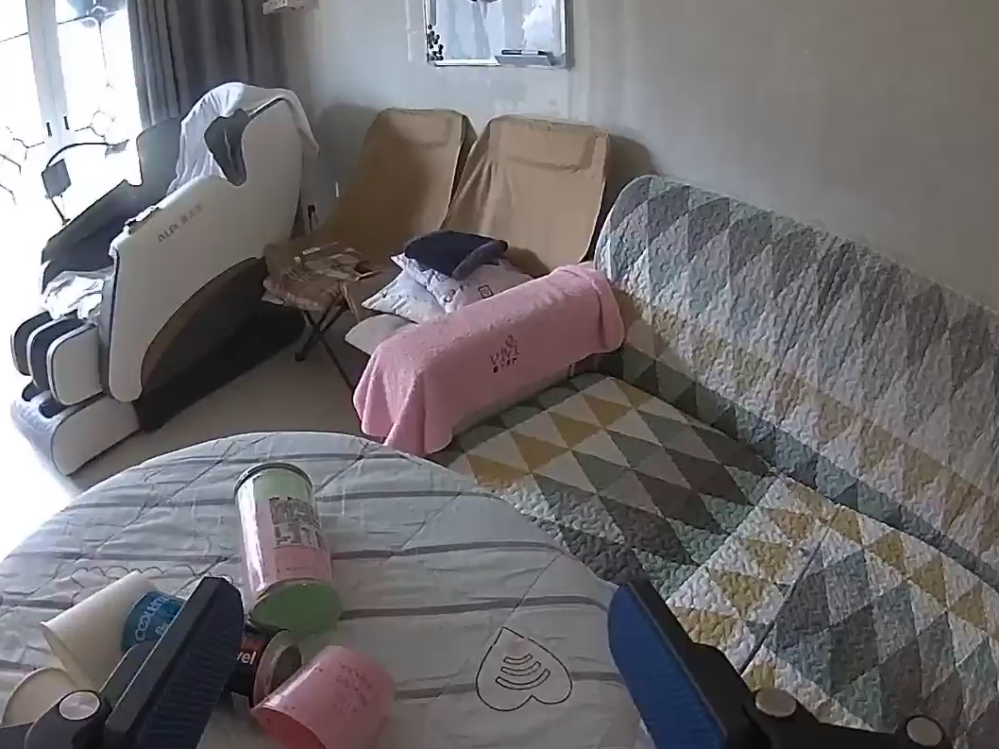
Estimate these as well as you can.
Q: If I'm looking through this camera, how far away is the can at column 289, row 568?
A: About 37.6cm
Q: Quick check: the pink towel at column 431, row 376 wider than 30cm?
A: No
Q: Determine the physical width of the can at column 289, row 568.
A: About 6.1cm
